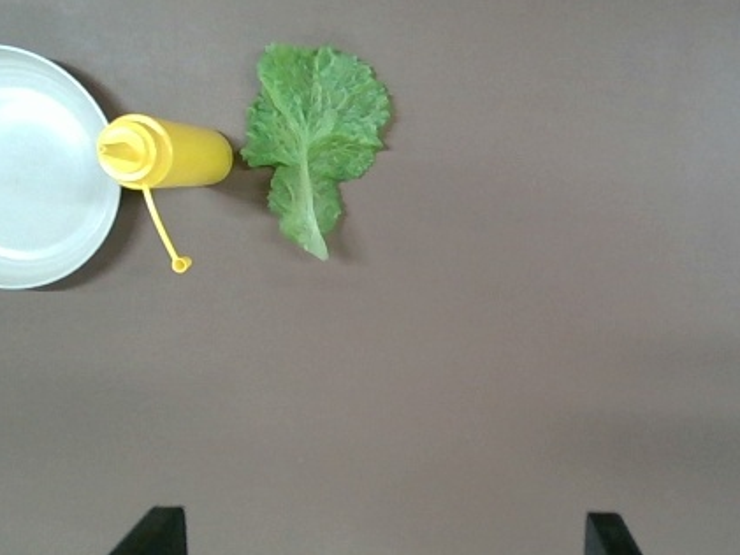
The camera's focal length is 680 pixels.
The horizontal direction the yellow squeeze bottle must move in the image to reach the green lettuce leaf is right.
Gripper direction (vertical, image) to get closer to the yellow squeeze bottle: up.
